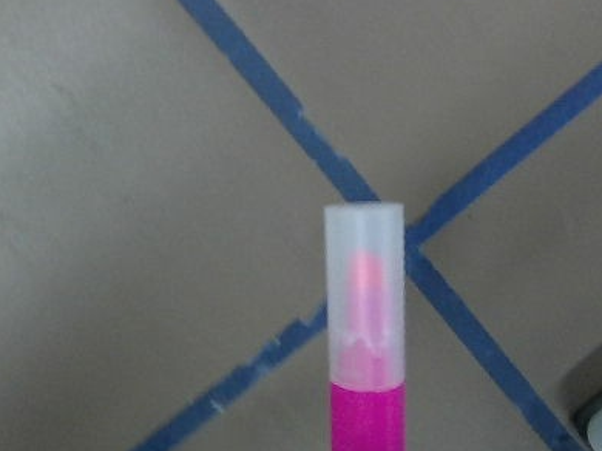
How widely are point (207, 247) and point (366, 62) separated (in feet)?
0.285

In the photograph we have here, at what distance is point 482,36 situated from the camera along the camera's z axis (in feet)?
0.850

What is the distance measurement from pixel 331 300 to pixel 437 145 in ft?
0.430

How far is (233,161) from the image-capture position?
0.838 ft

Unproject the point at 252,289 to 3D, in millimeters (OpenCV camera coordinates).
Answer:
(-18, 24, 262)

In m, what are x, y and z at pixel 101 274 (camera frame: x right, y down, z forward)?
(-0.071, 0.017, 0.255)

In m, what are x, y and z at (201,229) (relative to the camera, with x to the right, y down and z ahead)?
(-0.036, 0.001, 0.257)

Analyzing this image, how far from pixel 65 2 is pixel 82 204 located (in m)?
0.068

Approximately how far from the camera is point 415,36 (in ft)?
0.843

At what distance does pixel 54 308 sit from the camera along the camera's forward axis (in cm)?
25.5

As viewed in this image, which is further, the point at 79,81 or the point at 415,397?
the point at 415,397

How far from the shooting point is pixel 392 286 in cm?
14.2

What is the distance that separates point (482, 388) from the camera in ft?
0.901

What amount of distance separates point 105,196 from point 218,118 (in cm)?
4.8

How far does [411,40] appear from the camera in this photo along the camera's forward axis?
0.257m

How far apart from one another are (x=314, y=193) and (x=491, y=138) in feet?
0.225

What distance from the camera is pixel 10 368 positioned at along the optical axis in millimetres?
256

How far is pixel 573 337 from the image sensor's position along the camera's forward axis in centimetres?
27.6

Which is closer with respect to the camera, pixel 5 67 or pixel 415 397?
pixel 5 67

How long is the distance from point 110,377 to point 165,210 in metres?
0.065

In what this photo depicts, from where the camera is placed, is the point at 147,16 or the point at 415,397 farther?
the point at 415,397
